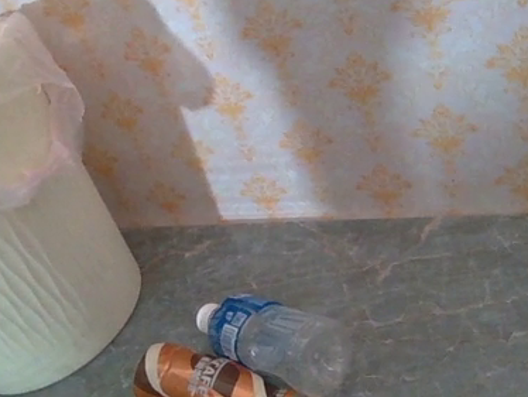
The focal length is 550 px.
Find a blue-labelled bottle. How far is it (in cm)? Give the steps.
Position in the image: (278, 338)
Edges: (258, 373), (288, 306)
Apparent size = √((288 − 258)² + (373 − 306)²) = 73 px
Physical size ≈ 6.1 cm
Depth = focal length × physical size ÷ apparent size = 550 × 6.1 ÷ 73 = 46.0 cm
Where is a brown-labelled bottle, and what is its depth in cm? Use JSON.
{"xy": [222, 390], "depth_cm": 43.0}
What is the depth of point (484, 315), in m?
0.471
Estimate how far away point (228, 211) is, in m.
0.688
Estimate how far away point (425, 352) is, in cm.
46.1
